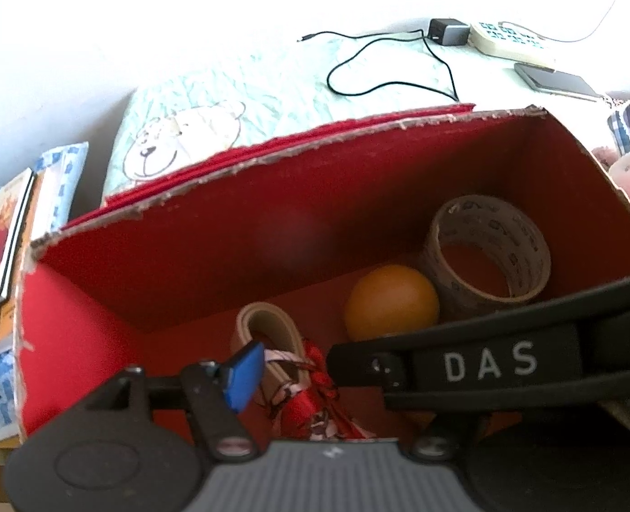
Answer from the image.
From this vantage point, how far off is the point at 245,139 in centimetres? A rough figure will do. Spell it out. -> thirty-four centimetres
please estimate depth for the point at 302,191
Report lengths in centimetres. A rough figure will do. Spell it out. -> sixteen centimetres
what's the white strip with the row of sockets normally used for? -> plugging in several electrical devices
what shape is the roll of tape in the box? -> it's shaped like a ring, with a big hole through the middle.
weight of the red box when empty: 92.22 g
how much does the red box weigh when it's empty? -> 92.22 g
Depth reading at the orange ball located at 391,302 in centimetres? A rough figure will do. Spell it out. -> eighteen centimetres
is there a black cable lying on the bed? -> yes, a black cable is lying on the bed behind the box.
